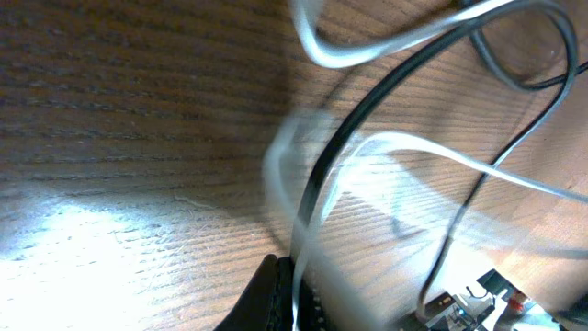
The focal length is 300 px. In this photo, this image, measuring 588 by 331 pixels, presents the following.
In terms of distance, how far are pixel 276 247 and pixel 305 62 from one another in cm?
7.6

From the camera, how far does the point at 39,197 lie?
0.197 feet

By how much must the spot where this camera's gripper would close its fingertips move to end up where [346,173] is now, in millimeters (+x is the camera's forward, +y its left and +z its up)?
(21, -21, 31)

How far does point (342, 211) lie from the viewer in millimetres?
133

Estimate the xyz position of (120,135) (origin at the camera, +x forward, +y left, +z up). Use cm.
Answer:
(6.2, 3.7, 0.6)

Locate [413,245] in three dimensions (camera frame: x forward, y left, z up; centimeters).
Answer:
(23.0, -9.1, -6.2)

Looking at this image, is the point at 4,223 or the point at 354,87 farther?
the point at 354,87

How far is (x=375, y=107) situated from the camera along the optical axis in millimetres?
99

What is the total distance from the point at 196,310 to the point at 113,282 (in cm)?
4.3

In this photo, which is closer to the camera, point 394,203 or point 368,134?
point 368,134

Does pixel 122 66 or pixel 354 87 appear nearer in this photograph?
pixel 122 66

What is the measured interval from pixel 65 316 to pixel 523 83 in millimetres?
223

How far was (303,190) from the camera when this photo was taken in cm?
10.8

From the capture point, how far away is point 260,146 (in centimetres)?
8.5

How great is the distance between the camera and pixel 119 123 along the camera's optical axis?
60 mm

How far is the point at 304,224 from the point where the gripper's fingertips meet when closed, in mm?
28

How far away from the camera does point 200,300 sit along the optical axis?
11.5cm

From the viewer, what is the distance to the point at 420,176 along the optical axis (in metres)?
0.157

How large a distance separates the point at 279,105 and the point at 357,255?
12.3 centimetres

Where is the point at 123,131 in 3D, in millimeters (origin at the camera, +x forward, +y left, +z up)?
(61, 36, 7)

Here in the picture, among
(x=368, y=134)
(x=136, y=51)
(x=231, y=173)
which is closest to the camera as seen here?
(x=136, y=51)

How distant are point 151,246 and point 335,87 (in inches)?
2.76

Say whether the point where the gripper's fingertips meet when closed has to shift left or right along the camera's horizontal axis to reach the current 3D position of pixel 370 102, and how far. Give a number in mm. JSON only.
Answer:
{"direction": "right", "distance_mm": 25}

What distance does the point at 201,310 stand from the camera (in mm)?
120

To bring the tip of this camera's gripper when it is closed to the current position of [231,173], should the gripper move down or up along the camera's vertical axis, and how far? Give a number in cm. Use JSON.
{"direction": "up", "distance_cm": 3.2}

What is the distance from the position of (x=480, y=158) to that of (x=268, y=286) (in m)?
0.179

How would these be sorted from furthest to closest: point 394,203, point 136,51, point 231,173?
1. point 394,203
2. point 231,173
3. point 136,51
